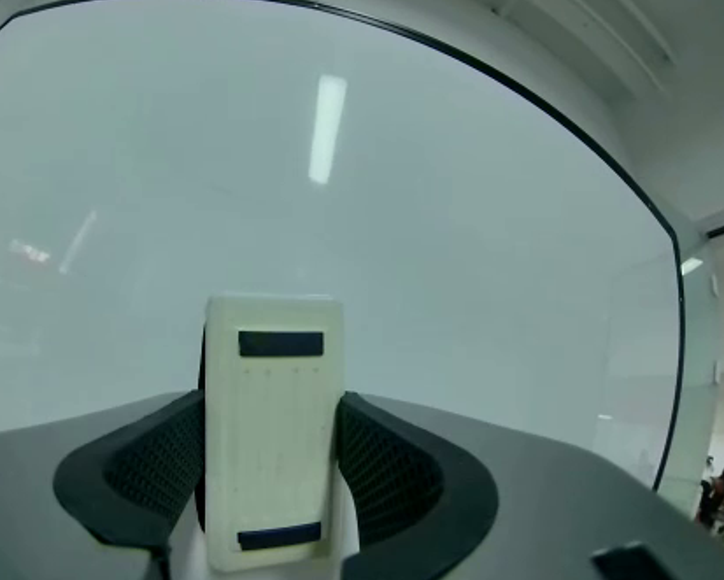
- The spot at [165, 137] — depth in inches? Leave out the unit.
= 4.6
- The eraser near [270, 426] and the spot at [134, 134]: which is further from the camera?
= spot at [134, 134]
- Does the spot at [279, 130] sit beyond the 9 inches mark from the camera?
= no
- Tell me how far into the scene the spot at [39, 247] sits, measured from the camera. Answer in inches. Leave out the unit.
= 3.2
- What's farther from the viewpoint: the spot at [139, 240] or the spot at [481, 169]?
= spot at [481, 169]
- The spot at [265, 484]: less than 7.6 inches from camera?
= yes
